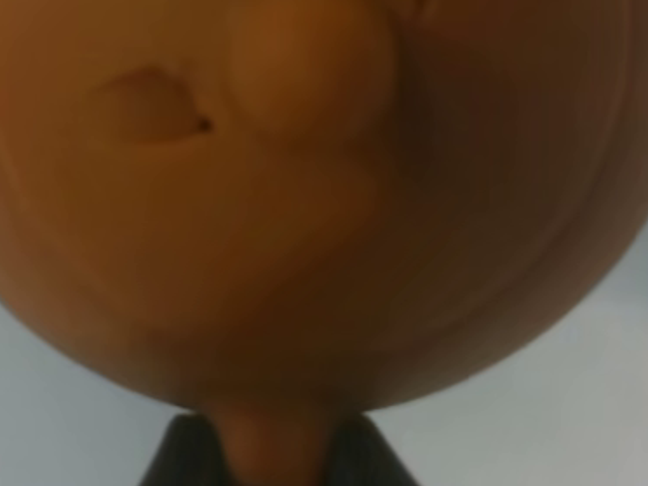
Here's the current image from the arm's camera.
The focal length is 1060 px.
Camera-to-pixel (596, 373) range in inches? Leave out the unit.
9.9
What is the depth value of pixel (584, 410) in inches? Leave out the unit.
10.4
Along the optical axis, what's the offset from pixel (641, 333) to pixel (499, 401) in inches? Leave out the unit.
1.9
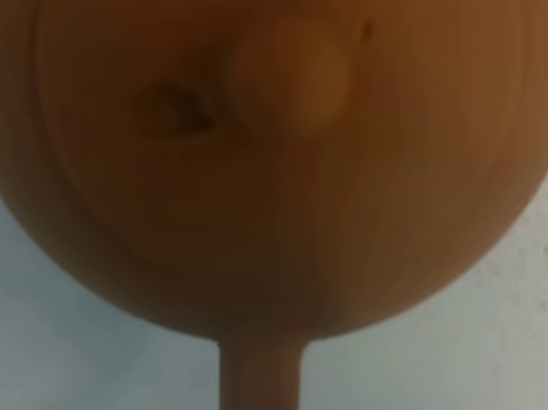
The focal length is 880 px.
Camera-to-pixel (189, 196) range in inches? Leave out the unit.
4.3
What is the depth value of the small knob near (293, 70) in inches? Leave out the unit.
4.0
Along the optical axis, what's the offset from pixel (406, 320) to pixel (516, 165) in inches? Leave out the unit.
-3.0
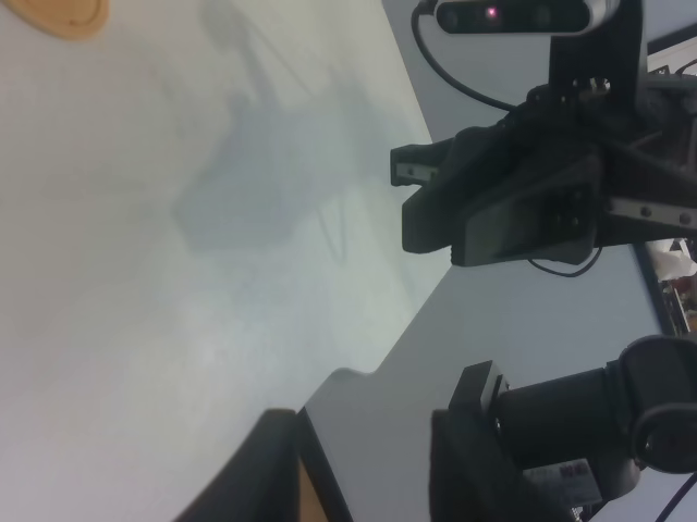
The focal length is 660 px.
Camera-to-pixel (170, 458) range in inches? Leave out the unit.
10.1
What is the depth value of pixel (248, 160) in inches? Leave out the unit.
14.8
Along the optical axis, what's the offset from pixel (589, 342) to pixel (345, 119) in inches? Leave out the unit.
-20.2
